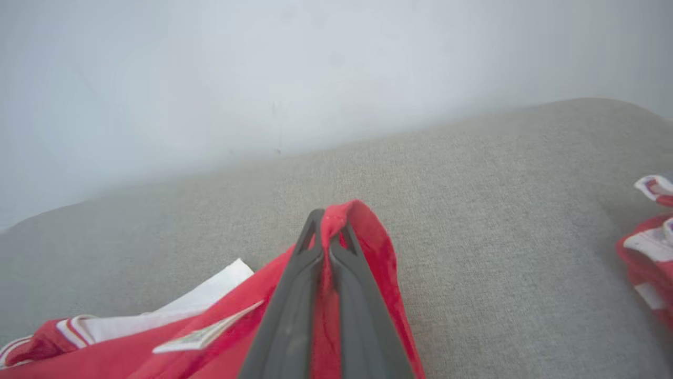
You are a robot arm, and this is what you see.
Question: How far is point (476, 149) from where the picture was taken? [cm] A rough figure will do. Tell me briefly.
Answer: From where the picture was taken, point (476, 149) is about 28 centimeters away.

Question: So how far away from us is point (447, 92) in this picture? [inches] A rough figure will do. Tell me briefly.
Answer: Point (447, 92) appears at a camera distance of 17 inches.

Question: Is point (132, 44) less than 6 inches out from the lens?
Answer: No

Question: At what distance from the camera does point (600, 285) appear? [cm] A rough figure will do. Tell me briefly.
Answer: In this image, the depth of point (600, 285) is roughly 17 centimeters.

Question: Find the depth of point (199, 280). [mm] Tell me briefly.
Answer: Point (199, 280) sits 238 millimeters from the camera.

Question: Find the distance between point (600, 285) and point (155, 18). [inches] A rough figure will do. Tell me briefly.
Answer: The estimated distance from point (155, 18) to point (600, 285) is 21 inches.

